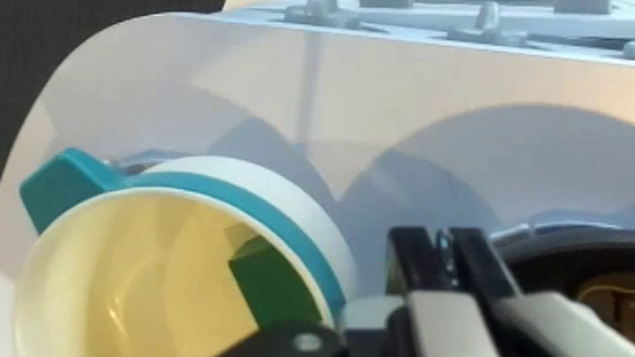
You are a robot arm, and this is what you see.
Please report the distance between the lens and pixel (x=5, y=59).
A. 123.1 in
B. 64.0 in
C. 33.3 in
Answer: B
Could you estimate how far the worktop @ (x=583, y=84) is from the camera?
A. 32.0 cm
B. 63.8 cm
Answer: A
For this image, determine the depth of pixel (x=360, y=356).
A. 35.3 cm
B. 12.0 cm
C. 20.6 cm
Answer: B
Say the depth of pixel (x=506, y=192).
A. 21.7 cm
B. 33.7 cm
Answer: B
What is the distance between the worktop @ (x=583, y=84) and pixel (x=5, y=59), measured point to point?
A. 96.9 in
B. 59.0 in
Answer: B
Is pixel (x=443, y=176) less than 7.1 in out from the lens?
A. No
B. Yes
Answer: A
